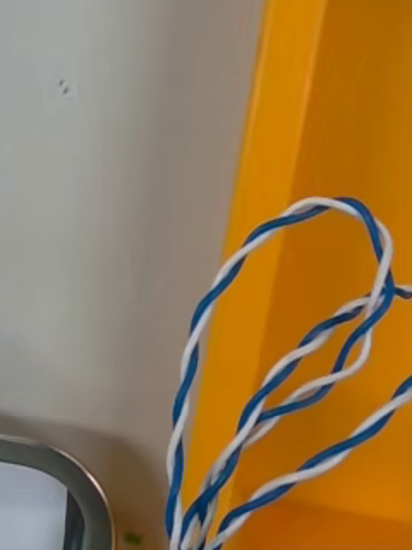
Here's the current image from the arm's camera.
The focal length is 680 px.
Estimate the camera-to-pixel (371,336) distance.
Depth: 274 millimetres.
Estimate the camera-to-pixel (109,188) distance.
Depth: 273 millimetres.
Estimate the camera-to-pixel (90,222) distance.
Depth: 275 millimetres.
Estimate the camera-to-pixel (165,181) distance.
Depth: 271 millimetres.
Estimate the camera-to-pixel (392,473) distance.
Depth: 282 millimetres.
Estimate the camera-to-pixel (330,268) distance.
Depth: 271 millimetres.
